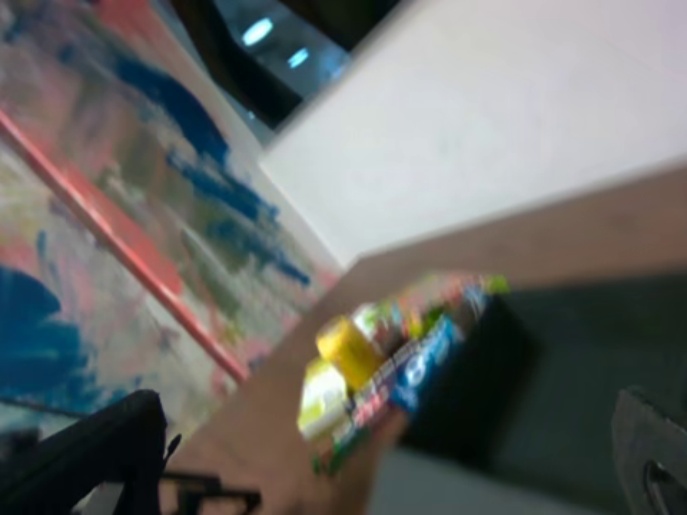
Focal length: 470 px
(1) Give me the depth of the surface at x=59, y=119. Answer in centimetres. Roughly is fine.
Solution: 105
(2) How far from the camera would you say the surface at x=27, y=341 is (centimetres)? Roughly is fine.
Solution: 102
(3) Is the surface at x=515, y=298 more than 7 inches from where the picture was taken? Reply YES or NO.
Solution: YES
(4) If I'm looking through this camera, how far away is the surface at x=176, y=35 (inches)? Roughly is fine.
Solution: 45
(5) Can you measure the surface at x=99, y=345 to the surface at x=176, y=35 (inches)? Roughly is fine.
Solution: 30
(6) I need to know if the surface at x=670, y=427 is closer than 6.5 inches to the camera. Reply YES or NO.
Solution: YES
